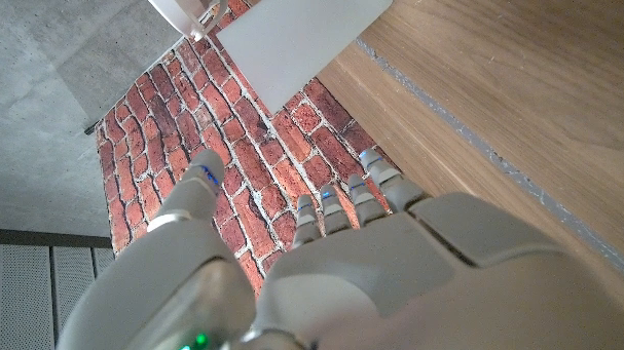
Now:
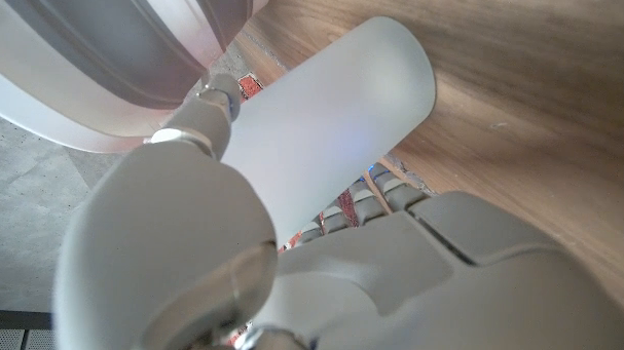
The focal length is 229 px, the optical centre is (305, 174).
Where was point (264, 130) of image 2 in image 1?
[301, 4]
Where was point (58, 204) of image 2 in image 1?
[59, 130]
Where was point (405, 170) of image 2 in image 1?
[378, 59]
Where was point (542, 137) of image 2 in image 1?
[436, 7]
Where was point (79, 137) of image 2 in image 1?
[177, 15]
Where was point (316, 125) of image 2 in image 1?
[327, 2]
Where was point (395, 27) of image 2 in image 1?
out of view
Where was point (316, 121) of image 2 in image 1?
[327, 0]
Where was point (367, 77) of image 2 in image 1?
out of view
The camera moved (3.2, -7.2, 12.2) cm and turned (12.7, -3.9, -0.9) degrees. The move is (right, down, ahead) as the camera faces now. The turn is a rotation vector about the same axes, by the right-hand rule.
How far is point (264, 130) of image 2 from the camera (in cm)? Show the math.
In image 1: (301, 4)
Lens distortion: small, but non-square pixels can throw off triangulation
Estimated depth ≈ 10.7 cm
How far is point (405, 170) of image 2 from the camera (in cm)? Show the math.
In image 1: (378, 59)
Lens distortion: small, but non-square pixels can throw off triangulation
Estimated depth ≈ 22.7 cm
